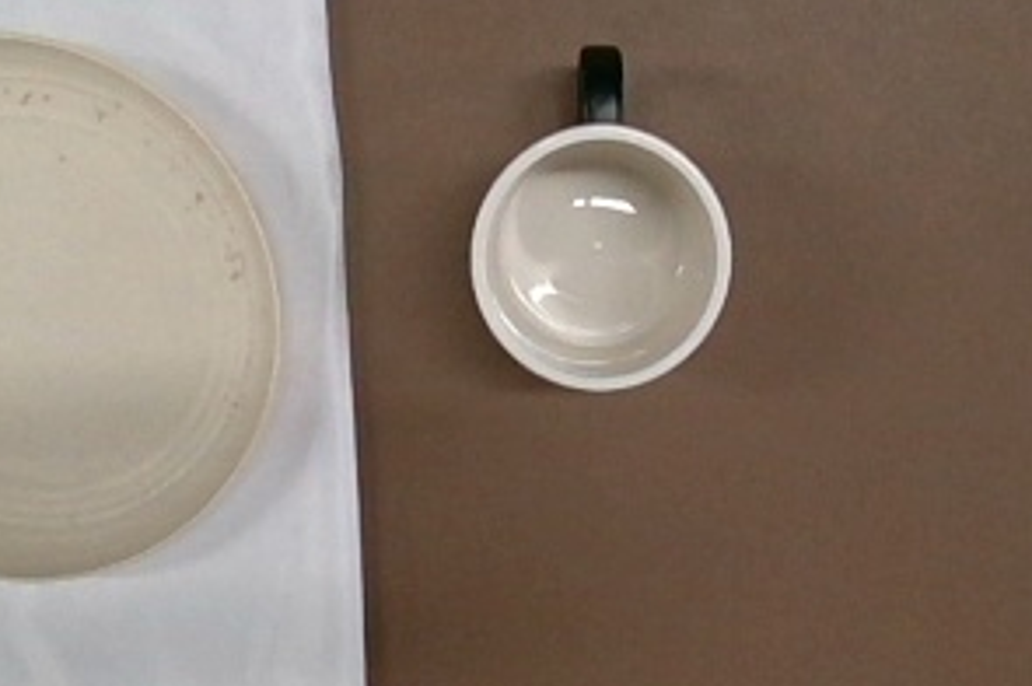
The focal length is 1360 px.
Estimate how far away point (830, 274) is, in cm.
57.6
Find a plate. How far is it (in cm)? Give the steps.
Pixel: (15, 313)
Edge pixels: (10, 36), (10, 575)
Size in the image = 575 - 36 = 539 px
Real size ≈ 22.5 cm
Distance from the camera = focal length * real size / size in the image = 1360 * 22.5 / 539 = 56.8 cm
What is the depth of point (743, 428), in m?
0.591
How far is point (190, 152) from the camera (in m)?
0.560
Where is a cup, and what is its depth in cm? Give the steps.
Pixel: (596, 243)
Edge pixels: (528, 365), (675, 147)
Size in the image = sqrt((675 - 528)^2 + (365 - 147)^2) = 263 px
Real size ≈ 10.7 cm
Distance from the camera = focal length * real size / size in the image = 1360 * 10.7 / 263 = 55.3 cm
